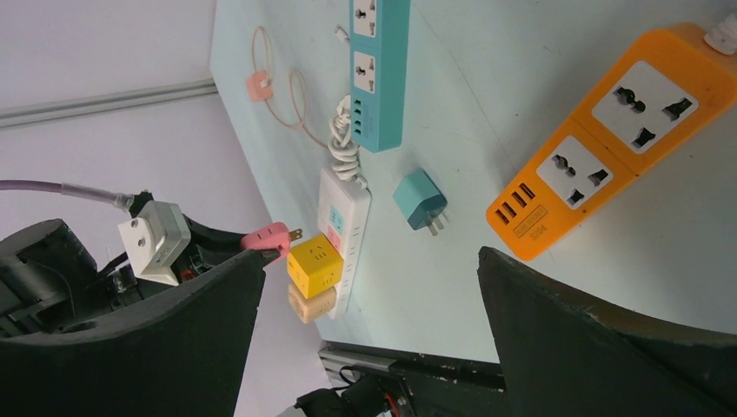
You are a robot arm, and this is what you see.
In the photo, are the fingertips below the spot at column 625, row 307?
no
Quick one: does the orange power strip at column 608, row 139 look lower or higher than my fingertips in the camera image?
higher
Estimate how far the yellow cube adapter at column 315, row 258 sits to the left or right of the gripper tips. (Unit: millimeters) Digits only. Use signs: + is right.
-79
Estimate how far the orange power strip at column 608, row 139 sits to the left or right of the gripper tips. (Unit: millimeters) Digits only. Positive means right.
126
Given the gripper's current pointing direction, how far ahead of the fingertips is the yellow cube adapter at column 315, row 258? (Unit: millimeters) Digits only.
200
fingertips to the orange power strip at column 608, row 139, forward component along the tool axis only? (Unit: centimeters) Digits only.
7.2
